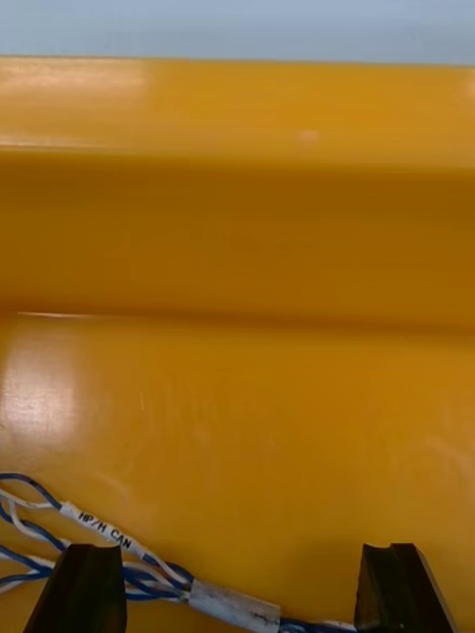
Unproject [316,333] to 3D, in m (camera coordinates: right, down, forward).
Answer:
(0.018, 0.004, 0.124)

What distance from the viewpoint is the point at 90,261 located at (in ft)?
0.319

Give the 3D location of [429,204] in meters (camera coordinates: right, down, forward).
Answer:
(0.026, -0.015, 0.070)

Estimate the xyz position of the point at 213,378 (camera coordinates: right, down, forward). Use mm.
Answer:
(-6, 14, 123)

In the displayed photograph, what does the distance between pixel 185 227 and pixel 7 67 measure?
32 mm

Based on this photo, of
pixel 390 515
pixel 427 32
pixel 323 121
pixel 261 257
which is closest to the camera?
pixel 323 121

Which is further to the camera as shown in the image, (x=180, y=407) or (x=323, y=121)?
(x=180, y=407)

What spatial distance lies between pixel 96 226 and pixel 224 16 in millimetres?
102

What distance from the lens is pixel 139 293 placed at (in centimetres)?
11.1

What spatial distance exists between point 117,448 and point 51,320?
35 mm

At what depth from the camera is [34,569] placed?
0.371ft

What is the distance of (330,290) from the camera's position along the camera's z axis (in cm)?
10.2

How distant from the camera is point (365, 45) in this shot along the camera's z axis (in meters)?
0.147

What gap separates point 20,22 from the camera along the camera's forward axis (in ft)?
0.512

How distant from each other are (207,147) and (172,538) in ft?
0.278

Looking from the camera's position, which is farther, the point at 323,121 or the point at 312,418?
the point at 312,418

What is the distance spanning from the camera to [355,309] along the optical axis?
0.365 feet

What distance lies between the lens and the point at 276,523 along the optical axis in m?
0.114

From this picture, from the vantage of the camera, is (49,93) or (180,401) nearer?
(49,93)

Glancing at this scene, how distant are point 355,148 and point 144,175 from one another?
0.027m

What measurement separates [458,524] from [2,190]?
0.352ft

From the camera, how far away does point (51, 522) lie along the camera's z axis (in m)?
0.116

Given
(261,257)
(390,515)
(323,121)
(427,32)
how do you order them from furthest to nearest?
(427,32) → (390,515) → (261,257) → (323,121)
